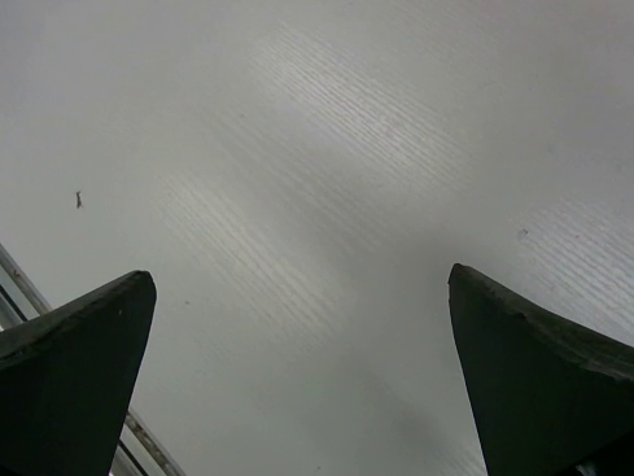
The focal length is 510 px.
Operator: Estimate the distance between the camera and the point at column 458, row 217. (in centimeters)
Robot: Around 27.3 cm.
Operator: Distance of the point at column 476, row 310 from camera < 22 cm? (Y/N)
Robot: Y.
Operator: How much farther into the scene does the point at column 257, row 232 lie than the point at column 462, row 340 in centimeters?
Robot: Around 17.5 cm.
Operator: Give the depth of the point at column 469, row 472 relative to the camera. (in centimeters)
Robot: Around 26.5 cm.
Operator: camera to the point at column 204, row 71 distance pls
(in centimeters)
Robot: Around 33.1 cm.
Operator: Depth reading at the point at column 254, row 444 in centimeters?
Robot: Around 30.5 cm.
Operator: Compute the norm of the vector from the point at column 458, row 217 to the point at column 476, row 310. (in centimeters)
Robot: Around 15.6 cm.
